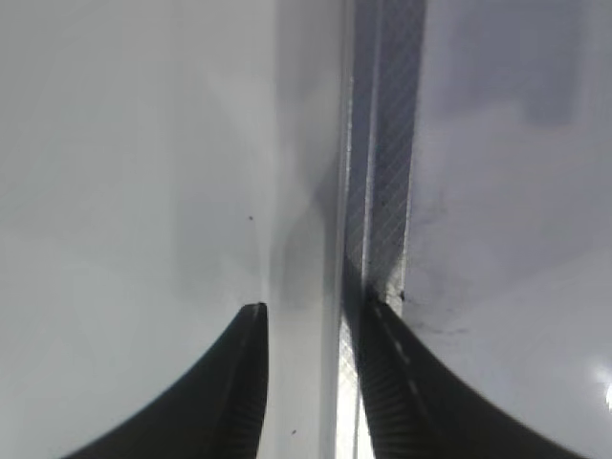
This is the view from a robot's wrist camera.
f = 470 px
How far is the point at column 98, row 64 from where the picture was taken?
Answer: Roughly 10.9 cm
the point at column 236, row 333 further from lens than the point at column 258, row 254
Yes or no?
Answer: No
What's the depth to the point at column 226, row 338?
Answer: Roughly 9.6 cm
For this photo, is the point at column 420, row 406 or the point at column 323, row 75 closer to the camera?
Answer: The point at column 420, row 406
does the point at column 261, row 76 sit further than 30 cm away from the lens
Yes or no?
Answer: No
